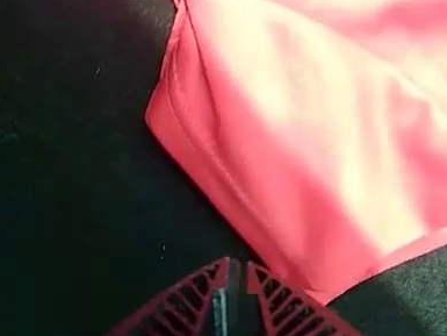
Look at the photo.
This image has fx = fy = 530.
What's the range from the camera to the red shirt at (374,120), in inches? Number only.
7.6
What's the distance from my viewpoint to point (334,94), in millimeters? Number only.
191
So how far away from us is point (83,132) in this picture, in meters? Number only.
0.207
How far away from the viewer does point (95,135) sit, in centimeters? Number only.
20.7
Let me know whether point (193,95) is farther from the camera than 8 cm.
yes
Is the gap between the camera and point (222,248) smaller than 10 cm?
no
